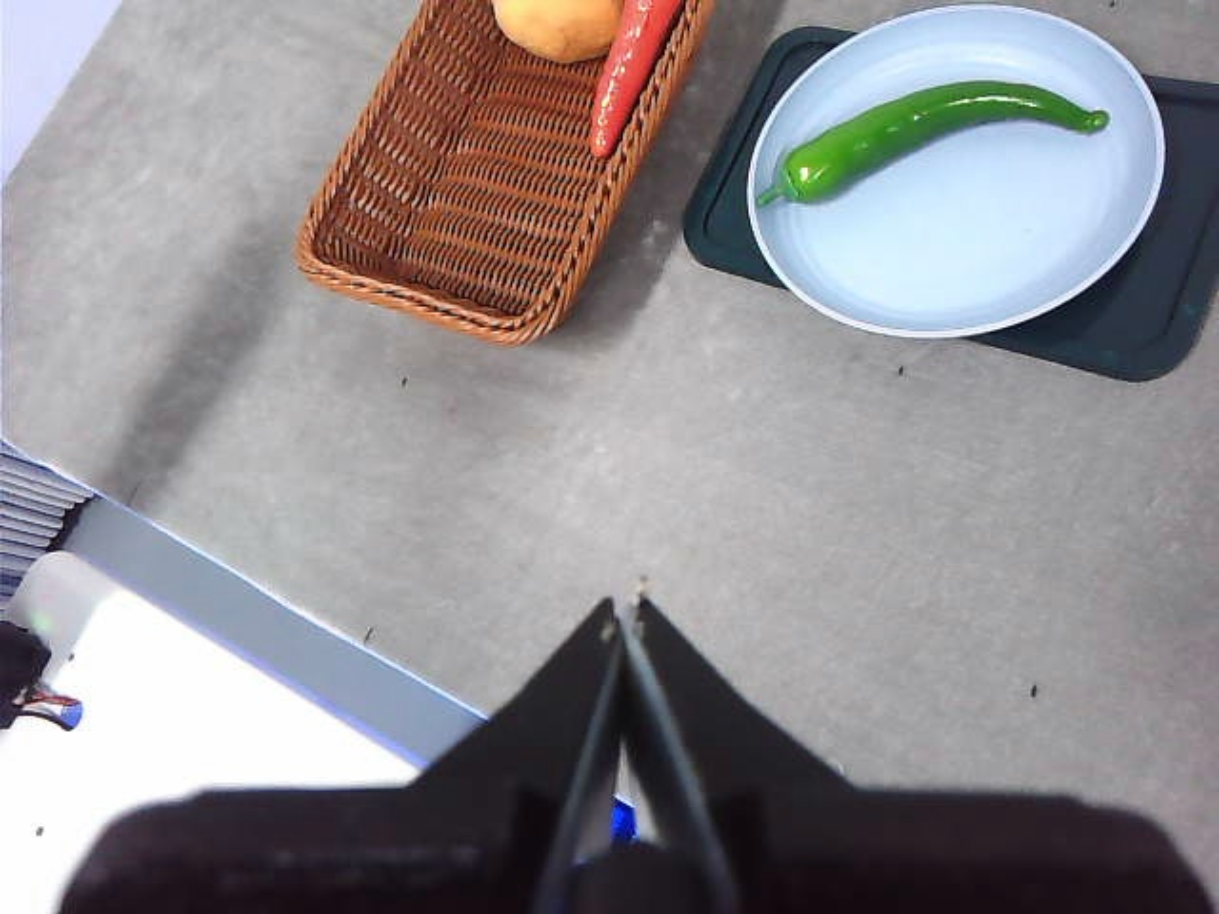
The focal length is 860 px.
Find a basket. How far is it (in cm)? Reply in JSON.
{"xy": [463, 210], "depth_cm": 55.9}
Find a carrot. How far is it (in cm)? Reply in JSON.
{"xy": [616, 77], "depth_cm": 49.8}
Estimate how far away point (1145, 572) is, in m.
0.38
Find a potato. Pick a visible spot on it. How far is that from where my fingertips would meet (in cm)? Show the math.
Where the fingertips would meet: at (631, 660), depth ~ 12.3 cm
Potato: at (560, 29), depth ~ 52.2 cm
Ahead = object depth - fingertip depth = 52.2 - 12.3 = 39.9 cm
Right of the fingertips ~ -4.0 cm
Down from the fingertips ~ -28.7 cm
Distance = sqrt(ahead**2 + right**2 + down**2) = sqrt(39.9**2 + (-4.0)**2 + (-28.7)**2) = 49.3 cm
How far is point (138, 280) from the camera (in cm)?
65.4
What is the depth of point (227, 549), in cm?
54.5
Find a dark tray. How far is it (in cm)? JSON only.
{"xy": [1132, 328], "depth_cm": 41.1}
